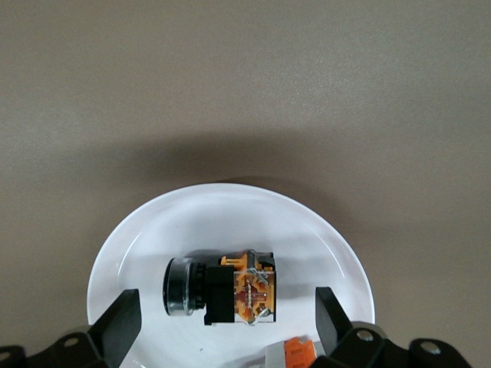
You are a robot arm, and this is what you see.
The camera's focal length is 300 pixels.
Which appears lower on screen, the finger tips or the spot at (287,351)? the spot at (287,351)
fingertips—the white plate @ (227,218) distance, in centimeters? 4.6 cm
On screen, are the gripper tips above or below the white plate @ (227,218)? below
